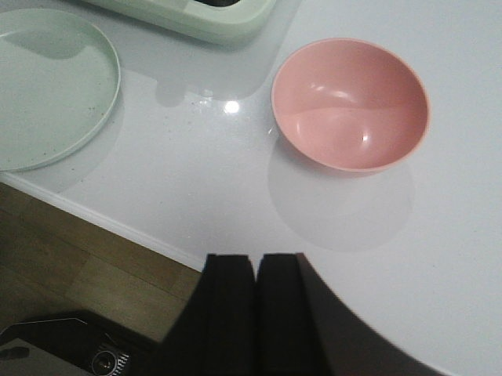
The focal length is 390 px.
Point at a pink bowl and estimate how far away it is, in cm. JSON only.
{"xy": [351, 105], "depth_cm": 37.5}
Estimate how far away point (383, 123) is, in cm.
36.8
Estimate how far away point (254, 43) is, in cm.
42.3
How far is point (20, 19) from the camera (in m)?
0.402
